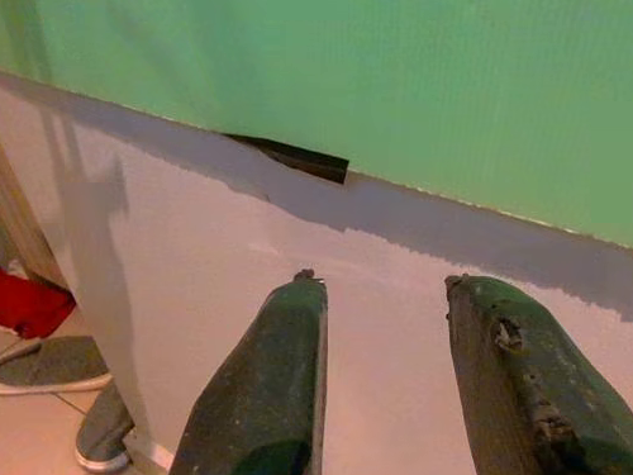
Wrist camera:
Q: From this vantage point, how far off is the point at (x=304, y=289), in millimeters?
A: That's 86 mm.
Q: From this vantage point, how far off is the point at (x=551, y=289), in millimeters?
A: That's 232 mm.
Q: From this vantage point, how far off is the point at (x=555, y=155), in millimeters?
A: That's 187 mm.
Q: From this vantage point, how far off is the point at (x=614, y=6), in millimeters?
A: That's 153 mm.
